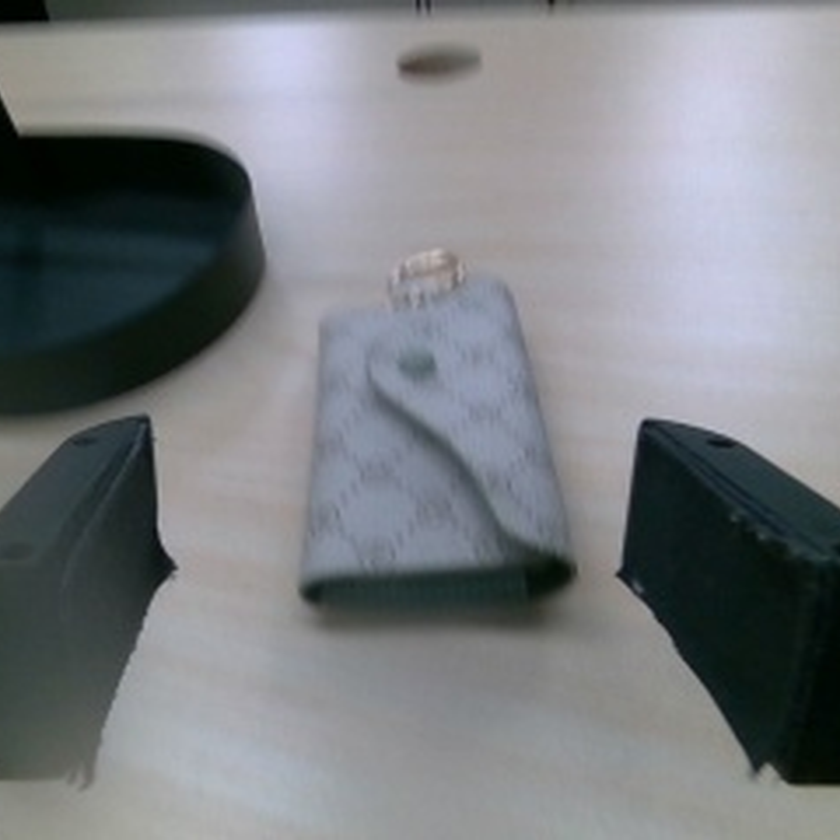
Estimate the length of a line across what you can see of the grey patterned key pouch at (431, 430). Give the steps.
Real size ≈ 6.1 cm
Edge pixels: (316, 430), (544, 430)
Apparent size = 544 - 316 = 228 px
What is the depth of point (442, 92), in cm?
39.6
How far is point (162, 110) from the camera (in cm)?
43.2
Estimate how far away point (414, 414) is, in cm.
19.9
